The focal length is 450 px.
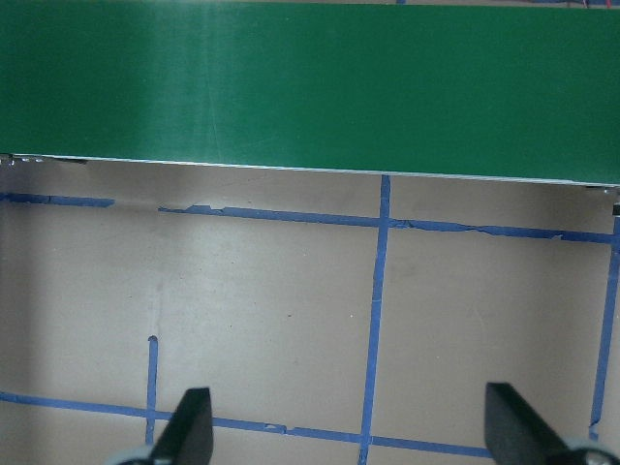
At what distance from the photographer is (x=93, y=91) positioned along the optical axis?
42.8 cm

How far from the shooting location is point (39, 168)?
514 millimetres

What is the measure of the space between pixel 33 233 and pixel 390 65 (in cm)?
43.7

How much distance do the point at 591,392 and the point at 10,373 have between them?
655 millimetres

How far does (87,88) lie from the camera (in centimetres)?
42.9

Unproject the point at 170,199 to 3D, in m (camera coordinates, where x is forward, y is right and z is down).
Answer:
(0.502, -0.157, -0.037)

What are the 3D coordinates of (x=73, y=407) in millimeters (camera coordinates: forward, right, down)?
(528, -281, 206)

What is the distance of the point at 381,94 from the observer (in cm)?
40.1

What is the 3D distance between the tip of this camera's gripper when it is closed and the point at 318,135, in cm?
28.8

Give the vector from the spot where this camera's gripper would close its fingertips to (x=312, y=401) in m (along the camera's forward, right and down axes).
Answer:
(0.339, -0.011, 0.130)

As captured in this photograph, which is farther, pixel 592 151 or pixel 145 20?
pixel 145 20

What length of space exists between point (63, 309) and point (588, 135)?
570 millimetres

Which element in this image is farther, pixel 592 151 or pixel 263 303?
pixel 263 303

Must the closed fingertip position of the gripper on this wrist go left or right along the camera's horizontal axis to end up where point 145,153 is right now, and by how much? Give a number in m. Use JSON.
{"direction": "left", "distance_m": 0.169}

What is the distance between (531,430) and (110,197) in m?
0.493

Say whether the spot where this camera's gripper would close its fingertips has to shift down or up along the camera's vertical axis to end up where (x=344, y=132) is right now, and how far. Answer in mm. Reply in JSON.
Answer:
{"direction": "up", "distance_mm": 148}

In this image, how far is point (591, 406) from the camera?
470mm

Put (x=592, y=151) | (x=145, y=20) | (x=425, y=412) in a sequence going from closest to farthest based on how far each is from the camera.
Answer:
(x=592, y=151)
(x=145, y=20)
(x=425, y=412)

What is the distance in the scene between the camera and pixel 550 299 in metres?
0.468

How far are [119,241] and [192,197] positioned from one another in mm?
99

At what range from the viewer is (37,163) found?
514mm

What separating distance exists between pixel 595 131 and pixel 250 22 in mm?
317

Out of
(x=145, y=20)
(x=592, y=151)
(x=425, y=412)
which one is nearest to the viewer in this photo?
(x=592, y=151)

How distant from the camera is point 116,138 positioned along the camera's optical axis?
0.427m

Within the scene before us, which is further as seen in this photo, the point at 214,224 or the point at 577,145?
the point at 214,224

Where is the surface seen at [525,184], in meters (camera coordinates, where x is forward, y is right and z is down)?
(0.464, 0.220, -0.050)

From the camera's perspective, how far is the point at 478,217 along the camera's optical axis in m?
0.470
